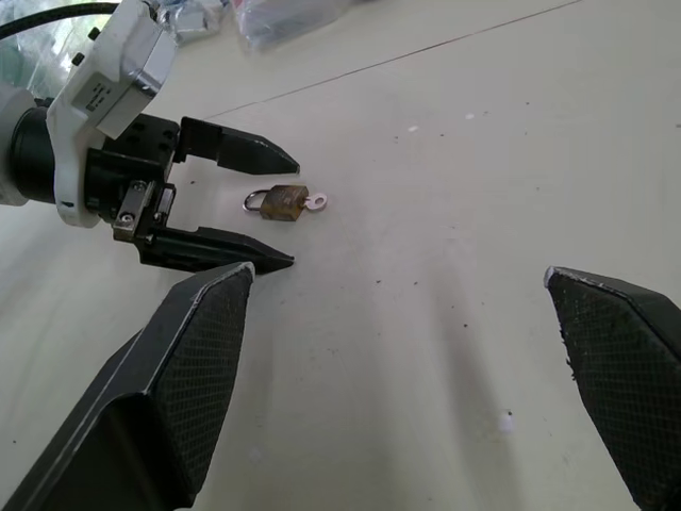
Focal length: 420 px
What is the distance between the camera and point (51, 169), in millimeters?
191mm.

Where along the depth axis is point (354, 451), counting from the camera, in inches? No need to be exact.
6in.

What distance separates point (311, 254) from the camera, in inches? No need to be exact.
9in.

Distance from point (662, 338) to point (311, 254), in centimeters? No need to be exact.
18cm.

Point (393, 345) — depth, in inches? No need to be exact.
7in.

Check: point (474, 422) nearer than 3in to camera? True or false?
False.

